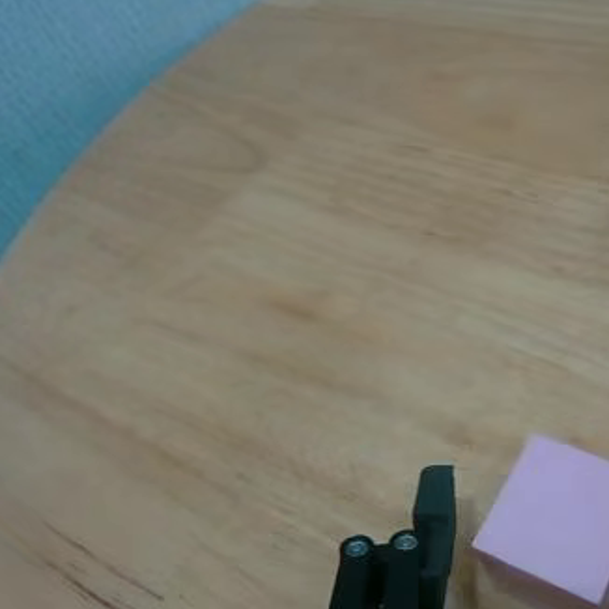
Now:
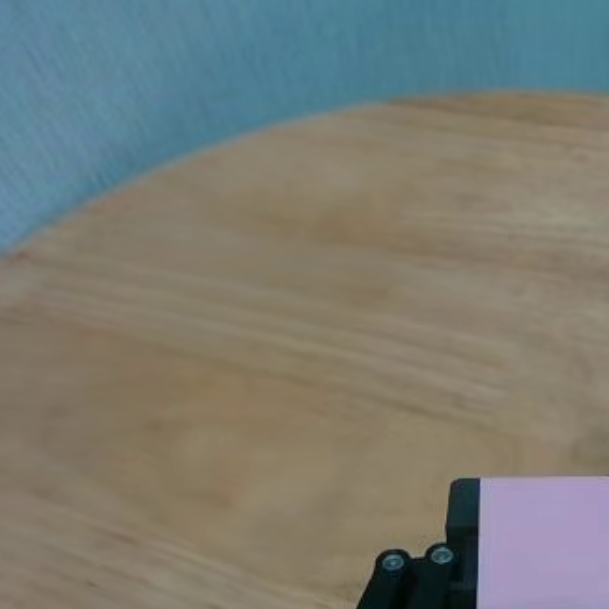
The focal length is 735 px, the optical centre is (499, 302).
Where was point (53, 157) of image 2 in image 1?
out of view
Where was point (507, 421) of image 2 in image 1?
out of view
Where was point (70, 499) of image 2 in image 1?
[369, 125]
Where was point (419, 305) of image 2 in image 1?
out of view
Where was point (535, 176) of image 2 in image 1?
out of view
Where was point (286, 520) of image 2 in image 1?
[565, 135]
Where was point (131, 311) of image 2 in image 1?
[411, 5]
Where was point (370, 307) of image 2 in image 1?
out of view
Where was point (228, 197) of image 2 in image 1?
out of view
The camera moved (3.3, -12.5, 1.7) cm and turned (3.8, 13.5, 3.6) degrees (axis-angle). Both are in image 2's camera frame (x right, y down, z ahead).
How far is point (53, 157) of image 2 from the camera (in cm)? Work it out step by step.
Same point in image 1: out of view, so can't triangulate
Estimated depth ≈ 37.9 cm
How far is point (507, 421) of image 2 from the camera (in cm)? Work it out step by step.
Same point in image 1: out of view, so can't triangulate
Estimated depth ≈ 28.8 cm
